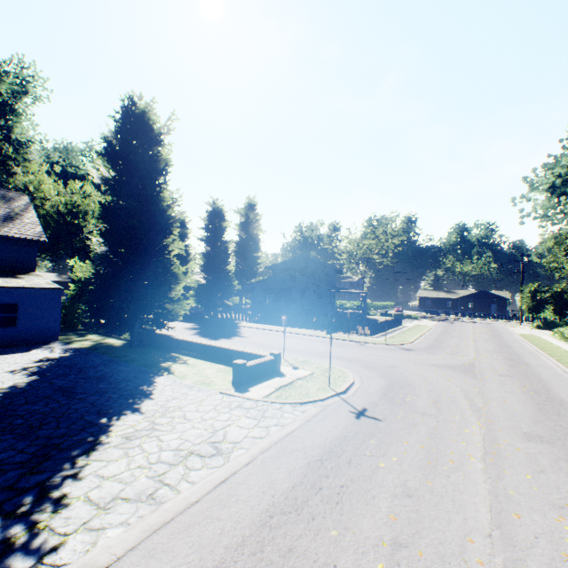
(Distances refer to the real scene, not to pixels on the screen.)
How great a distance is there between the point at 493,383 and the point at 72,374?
18.6 metres

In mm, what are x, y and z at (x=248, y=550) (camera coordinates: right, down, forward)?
(-509, 3874, 4125)

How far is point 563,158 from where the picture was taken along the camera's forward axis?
1797 centimetres

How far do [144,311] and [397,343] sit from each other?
18.7 metres

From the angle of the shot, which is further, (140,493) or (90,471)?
(90,471)

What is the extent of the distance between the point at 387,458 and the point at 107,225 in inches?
714

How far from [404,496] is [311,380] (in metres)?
6.84

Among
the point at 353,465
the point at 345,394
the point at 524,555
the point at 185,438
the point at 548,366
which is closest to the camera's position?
the point at 524,555

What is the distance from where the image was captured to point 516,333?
3544cm

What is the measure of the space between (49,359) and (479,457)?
58.1 ft

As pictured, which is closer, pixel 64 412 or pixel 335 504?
pixel 335 504

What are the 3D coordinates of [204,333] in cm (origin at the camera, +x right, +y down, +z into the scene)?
(-687, 426, 2455)

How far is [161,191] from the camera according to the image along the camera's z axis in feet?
58.0

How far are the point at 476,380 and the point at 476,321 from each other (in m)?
47.2

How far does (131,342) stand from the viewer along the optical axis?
18.1 meters

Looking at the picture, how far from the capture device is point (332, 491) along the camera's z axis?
5.44 m

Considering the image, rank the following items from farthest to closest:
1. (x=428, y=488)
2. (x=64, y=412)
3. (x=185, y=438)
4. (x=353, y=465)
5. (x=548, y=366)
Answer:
(x=548, y=366) > (x=64, y=412) > (x=185, y=438) > (x=353, y=465) > (x=428, y=488)

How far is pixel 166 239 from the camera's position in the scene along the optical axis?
19.1 meters

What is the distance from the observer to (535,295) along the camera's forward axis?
4394cm

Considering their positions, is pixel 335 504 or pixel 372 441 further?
pixel 372 441

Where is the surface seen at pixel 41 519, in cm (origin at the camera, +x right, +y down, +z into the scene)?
(-379, 368, 443)

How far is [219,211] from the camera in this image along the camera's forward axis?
36719mm

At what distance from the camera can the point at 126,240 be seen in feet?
55.9
